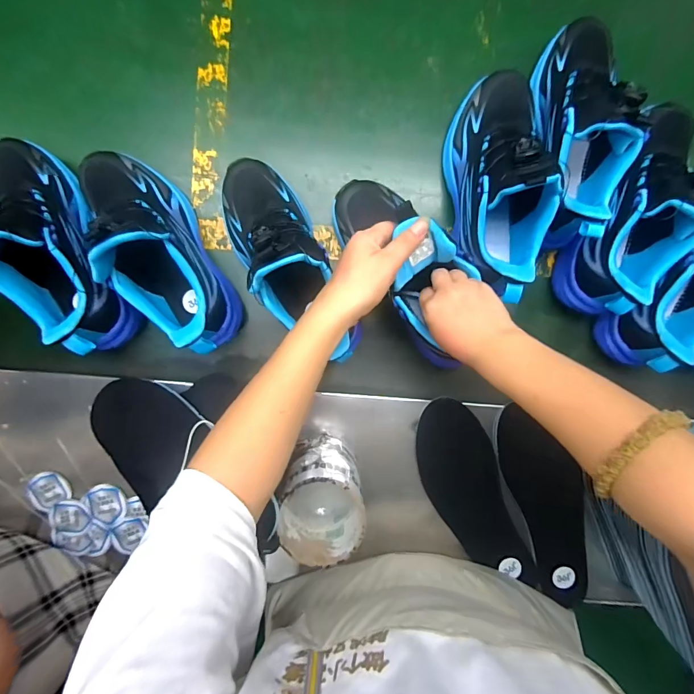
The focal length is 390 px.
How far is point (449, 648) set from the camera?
228mm

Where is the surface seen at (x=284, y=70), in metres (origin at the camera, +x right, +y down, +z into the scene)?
(-0.072, -0.318, 0.453)

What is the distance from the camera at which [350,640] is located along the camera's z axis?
242 mm

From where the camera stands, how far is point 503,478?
1.525ft

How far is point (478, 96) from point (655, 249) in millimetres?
248

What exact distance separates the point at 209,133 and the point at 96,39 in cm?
16.7

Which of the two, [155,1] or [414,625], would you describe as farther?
[155,1]

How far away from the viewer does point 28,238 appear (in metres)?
0.34

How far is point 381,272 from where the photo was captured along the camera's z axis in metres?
0.33

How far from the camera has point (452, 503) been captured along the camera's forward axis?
1.561ft

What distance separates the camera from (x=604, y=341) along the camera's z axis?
18.13 inches

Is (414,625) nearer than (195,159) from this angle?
Yes

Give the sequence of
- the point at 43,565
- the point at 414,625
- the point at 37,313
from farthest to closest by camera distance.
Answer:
the point at 43,565, the point at 37,313, the point at 414,625

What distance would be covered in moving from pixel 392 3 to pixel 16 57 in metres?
0.43

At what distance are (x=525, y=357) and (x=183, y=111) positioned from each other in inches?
17.90

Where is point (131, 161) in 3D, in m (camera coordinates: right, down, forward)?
(-0.231, -0.198, 0.421)

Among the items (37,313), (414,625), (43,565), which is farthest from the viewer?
(43,565)

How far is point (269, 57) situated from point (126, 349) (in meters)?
0.38

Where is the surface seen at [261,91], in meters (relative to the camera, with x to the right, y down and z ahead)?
(-0.099, -0.294, 0.453)

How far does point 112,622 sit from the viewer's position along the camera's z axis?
0.718ft

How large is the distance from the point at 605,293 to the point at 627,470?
23.4 cm

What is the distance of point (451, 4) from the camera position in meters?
0.46

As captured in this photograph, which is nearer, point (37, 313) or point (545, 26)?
point (37, 313)
